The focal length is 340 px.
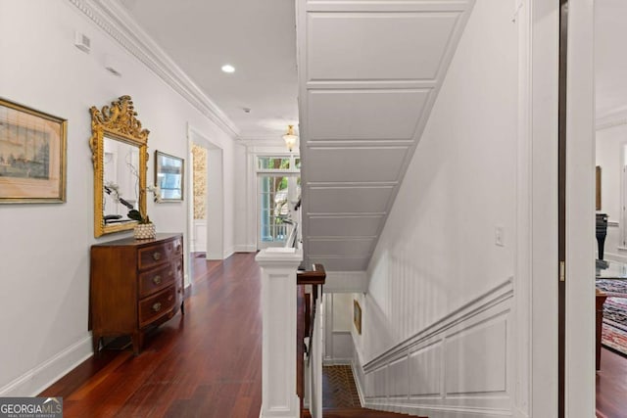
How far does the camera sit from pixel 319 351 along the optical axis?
207cm

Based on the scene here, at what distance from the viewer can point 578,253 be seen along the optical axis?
4.82ft

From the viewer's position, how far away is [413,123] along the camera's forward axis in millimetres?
2840

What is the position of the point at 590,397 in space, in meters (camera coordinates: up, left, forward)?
(-0.82, -1.20, 1.47)

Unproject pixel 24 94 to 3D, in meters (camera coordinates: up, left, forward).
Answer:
(0.67, 1.70, 1.99)

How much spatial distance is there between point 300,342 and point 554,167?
1744 mm

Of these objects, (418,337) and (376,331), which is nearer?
(418,337)

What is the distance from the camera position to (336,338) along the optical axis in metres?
6.57

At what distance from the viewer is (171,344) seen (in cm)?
288

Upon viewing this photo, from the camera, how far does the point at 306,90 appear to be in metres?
2.62

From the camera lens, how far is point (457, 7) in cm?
212

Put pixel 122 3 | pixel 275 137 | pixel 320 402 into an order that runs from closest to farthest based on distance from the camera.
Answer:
pixel 320 402 < pixel 122 3 < pixel 275 137

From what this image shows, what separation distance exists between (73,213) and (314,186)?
205 centimetres

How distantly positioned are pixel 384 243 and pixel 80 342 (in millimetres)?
3098

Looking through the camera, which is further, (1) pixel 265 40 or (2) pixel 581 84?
(1) pixel 265 40

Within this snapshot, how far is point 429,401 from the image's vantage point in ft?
9.12

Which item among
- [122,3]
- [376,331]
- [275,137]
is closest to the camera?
[122,3]

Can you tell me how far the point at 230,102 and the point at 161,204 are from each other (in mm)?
2213

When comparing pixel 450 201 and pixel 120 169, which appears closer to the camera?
pixel 450 201

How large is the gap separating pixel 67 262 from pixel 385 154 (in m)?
2.65

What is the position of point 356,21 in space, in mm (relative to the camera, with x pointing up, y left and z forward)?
(1241, -281, 2238)

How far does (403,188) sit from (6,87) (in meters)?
3.03

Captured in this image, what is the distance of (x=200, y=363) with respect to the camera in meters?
2.52
